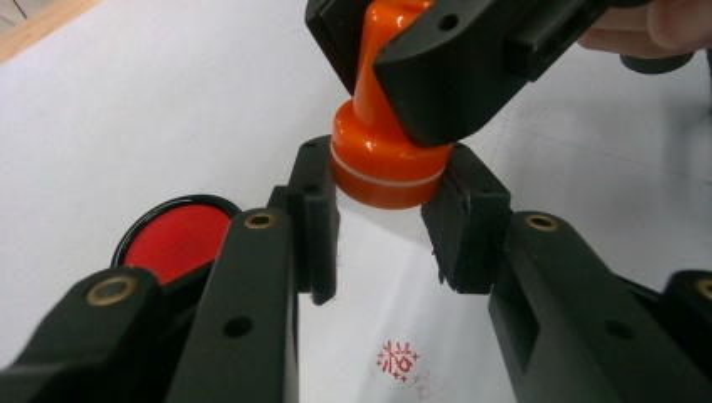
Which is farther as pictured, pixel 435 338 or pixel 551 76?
pixel 551 76

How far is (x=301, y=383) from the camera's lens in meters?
0.150

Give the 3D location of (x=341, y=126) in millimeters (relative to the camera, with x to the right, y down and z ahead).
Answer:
(-3, -17, 83)

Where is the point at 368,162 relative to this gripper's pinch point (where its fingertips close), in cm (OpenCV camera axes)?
(-0.2, -0.4, -2.7)

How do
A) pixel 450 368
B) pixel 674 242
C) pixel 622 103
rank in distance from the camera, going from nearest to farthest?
pixel 450 368 → pixel 674 242 → pixel 622 103

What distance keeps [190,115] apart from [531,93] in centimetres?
22.8

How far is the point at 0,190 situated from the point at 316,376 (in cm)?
22.8

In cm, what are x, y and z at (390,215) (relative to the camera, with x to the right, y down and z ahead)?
(1.8, 0.7, 19.2)

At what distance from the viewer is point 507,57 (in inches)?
2.45

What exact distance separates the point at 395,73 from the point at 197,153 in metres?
0.197

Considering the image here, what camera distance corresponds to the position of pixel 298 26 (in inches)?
11.78

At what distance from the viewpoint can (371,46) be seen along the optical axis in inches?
2.72

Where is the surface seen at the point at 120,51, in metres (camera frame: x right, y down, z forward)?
(-0.195, -0.124, 0.298)

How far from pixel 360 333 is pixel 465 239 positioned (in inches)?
3.78

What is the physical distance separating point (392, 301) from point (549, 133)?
14.0 centimetres

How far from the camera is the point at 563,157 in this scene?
8.11 inches

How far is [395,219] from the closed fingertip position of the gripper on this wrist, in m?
0.086

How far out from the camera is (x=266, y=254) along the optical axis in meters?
0.065

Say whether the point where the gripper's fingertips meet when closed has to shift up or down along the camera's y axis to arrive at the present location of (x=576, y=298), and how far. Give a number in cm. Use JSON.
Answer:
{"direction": "down", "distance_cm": 1.9}

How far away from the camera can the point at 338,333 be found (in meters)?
0.160

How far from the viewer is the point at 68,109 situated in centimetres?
26.1

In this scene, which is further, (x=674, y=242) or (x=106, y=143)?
(x=106, y=143)

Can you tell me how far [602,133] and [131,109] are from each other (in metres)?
0.307

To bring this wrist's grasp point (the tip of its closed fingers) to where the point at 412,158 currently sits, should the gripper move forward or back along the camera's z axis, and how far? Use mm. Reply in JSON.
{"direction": "back", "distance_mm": 28}

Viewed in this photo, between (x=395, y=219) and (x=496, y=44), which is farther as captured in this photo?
(x=395, y=219)

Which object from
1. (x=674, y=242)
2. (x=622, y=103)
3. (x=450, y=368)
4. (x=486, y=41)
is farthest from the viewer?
(x=622, y=103)

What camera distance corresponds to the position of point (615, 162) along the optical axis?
202 millimetres
